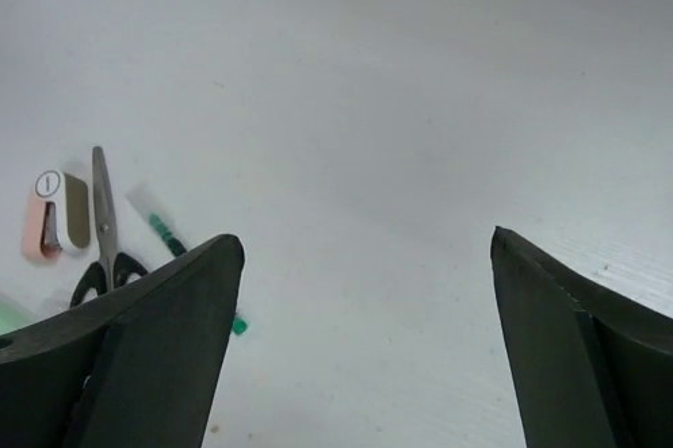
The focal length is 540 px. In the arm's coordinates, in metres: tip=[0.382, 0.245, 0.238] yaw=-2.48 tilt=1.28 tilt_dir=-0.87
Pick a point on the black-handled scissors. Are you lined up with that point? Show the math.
Black-handled scissors: pixel (115, 265)
Going straight down, the gripper lands at: (428, 333)
Error right in the picture ≈ -0.222 m
Error up in the picture ≈ 0.053 m
Picture right, in the arm's axes = (cos(yaw), sin(yaw)) = (cos(-2.48), sin(-2.48)) = (-0.789, -0.614)
Picture up, in the arm's axes = (-sin(yaw), cos(yaw)) = (0.614, -0.789)
Move = error right * picture right + error up * picture up = -0.222 * (-0.789, -0.614) + 0.053 * (0.614, -0.789) = (0.208, 0.094) m
New position = tip + move = (0.382, 0.245) + (0.208, 0.094) = (0.590, 0.339) m
Distance to move = sqrt(0.208^2 + 0.094^2) = 0.228 m
Lined up (within 0.02 m)? 0.228 >= 0.02, so no
